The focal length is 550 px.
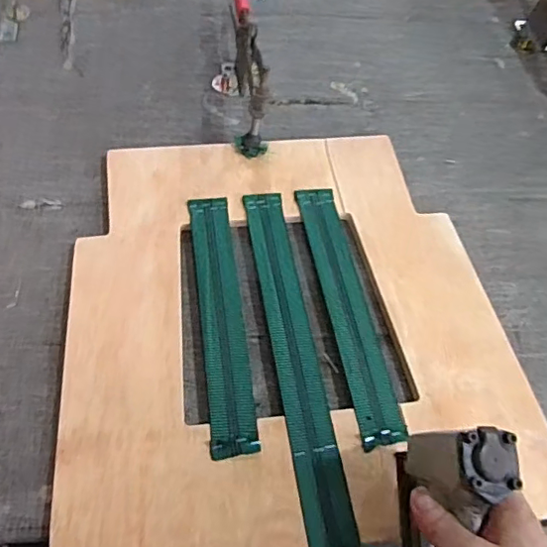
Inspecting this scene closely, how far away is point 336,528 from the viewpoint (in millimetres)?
508

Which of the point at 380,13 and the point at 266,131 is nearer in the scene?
the point at 266,131

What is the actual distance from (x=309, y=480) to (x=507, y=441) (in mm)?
184

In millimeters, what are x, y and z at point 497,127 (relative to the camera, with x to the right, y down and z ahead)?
(310, -205, 816)

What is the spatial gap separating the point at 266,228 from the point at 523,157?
15.37 inches

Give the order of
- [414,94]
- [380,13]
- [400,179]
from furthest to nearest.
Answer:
[380,13] → [414,94] → [400,179]

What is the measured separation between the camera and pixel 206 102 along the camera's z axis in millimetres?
758

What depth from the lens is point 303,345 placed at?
0.589 m

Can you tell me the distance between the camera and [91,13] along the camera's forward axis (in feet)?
2.642

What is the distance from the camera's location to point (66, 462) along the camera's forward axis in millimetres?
493

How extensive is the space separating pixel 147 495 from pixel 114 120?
478 millimetres

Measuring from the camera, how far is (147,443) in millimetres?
511

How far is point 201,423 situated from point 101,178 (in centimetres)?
32.7

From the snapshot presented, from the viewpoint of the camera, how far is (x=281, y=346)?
585mm

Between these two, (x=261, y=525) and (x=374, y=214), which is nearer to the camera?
(x=261, y=525)

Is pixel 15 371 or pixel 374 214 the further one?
pixel 374 214

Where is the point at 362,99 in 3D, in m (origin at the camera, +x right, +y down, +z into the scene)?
(0.123, -0.247, 0.803)

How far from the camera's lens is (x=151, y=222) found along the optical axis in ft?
2.075

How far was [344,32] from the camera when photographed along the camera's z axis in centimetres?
87.1

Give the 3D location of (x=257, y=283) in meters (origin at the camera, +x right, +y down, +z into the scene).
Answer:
(-0.020, 0.012, 0.629)

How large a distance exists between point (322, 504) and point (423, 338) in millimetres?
206

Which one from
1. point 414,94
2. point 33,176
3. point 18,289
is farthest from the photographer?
point 414,94

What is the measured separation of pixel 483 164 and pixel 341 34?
0.979 feet
